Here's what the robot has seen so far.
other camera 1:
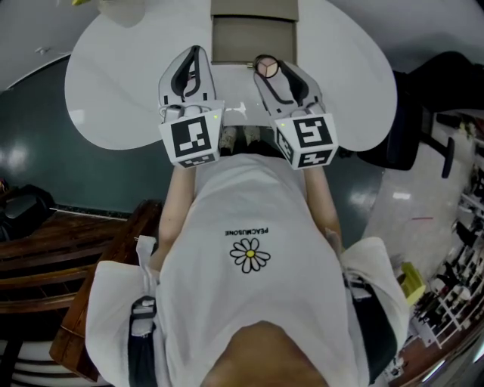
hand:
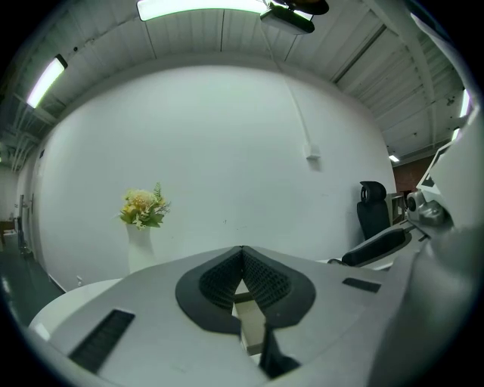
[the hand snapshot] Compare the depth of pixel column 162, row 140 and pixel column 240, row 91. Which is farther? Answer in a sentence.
That would be pixel column 240, row 91.
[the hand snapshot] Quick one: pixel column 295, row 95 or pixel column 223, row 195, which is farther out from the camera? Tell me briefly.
Probably pixel column 295, row 95.
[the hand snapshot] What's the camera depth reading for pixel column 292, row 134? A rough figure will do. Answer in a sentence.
Its depth is about 619 mm.
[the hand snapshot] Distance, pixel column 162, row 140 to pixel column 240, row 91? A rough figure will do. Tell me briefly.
Roughly 583 mm in a straight line.
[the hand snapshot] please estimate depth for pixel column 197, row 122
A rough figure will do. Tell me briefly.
Approximately 545 mm.
